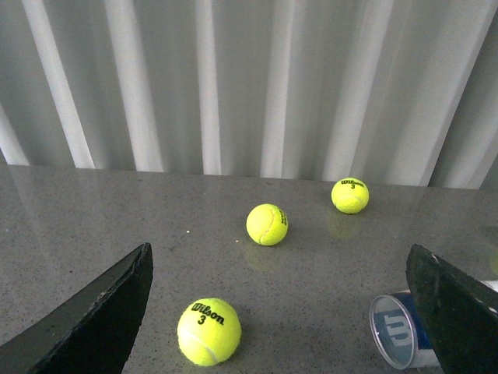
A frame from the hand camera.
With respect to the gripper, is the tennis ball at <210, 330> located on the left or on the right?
Left
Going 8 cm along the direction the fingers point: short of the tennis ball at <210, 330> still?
Yes
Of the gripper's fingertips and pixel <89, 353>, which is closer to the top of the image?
The gripper's fingertips
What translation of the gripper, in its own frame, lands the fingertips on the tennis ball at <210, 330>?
Left: 4.7 cm, down: 20.6 cm, forward: 12.2 cm
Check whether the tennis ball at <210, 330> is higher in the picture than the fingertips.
No
